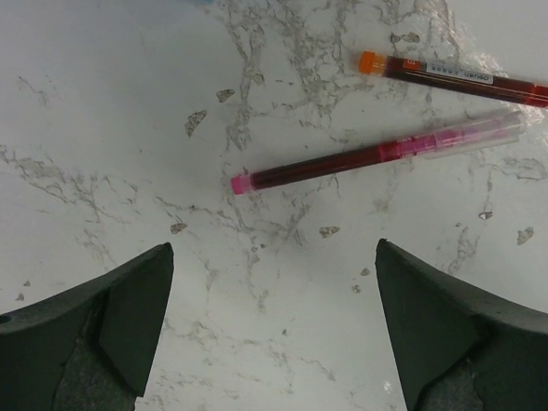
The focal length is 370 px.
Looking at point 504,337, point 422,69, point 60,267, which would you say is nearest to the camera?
point 504,337

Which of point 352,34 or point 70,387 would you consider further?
point 352,34

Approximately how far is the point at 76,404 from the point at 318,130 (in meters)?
0.147

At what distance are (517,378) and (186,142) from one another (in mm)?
169

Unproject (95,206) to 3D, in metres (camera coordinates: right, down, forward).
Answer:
(-0.103, 0.001, 0.210)

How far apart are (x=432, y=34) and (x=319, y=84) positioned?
0.055 m

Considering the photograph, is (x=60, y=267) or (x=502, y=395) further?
(x=60, y=267)

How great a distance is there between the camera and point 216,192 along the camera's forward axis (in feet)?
0.657

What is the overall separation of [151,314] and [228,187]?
8.9 cm

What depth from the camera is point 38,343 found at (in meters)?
0.067

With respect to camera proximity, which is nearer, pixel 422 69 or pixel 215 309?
pixel 422 69

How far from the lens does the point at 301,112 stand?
0.592 ft

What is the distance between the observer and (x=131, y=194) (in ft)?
0.674

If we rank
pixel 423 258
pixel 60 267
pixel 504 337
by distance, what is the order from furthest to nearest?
pixel 60 267
pixel 423 258
pixel 504 337

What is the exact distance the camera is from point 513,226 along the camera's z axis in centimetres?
19.1

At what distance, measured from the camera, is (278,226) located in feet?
0.669

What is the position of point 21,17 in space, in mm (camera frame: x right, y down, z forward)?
(-122, -91, 176)

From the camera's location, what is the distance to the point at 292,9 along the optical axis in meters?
0.164

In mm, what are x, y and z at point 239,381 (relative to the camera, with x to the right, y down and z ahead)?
(-23, 121, 250)

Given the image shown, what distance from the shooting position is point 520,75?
0.540ft

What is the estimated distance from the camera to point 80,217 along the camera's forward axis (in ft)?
0.702

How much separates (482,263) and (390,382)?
0.329 feet

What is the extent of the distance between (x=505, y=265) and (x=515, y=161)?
0.059 metres
